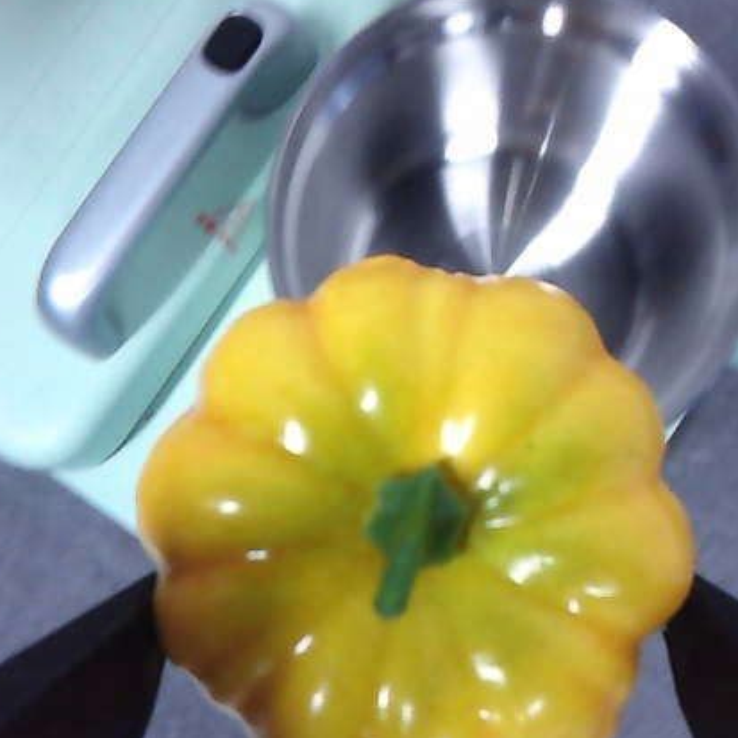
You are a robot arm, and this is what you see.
tool tip to the yellow-orange pumpkin:
3 centimetres.
